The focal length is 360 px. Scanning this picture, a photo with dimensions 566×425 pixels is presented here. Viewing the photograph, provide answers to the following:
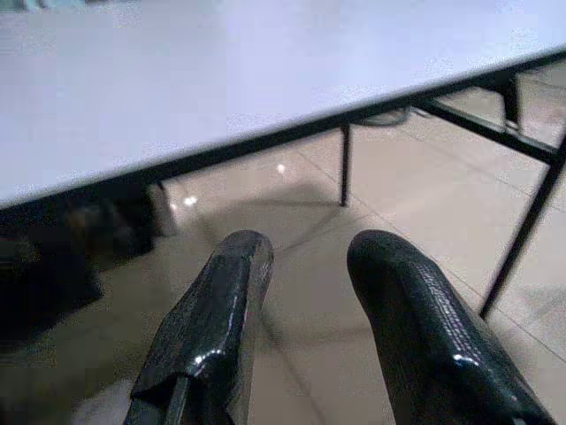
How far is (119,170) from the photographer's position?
0.22m

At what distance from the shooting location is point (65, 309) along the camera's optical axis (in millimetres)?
982

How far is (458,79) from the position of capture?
0.32m

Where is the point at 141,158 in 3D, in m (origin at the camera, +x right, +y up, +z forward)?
(-0.093, 0.035, 0.233)

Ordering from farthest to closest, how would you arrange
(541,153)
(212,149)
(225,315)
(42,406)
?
(42,406) > (541,153) > (212,149) > (225,315)

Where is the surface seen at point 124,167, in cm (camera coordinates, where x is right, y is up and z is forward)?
(-10.1, 2.8, 22.6)

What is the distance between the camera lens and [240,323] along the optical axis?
0.06 meters

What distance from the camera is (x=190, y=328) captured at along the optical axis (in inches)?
2.36

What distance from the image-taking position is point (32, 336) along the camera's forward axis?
3.061 feet

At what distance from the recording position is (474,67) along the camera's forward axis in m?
0.33

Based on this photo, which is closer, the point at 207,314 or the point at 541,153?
the point at 207,314

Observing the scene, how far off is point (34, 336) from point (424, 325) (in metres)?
1.15

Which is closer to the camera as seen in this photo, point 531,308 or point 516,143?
point 516,143

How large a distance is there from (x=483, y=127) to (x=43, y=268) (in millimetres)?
1163

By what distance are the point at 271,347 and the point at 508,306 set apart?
2.006 ft

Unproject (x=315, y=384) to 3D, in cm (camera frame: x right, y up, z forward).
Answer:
(6.6, -38.7, 80.8)

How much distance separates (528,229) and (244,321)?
0.81 metres

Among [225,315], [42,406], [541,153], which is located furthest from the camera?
[42,406]

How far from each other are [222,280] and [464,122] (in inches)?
30.33

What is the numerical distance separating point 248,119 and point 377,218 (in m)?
1.02

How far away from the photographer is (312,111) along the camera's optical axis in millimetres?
271

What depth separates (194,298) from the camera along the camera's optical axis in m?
0.07

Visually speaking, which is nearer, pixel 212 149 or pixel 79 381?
pixel 212 149
